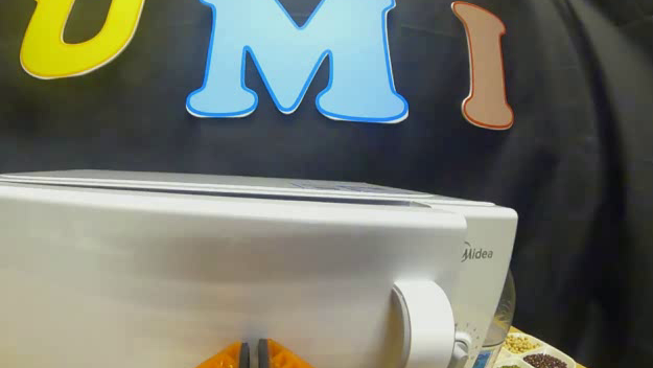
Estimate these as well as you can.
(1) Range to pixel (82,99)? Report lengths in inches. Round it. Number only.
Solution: 18
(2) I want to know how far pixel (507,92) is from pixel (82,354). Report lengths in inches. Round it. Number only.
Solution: 30
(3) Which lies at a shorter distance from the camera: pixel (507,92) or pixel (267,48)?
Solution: pixel (267,48)
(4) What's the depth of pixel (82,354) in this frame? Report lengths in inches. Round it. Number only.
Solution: 5
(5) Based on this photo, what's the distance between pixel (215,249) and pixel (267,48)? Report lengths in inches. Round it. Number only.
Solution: 19
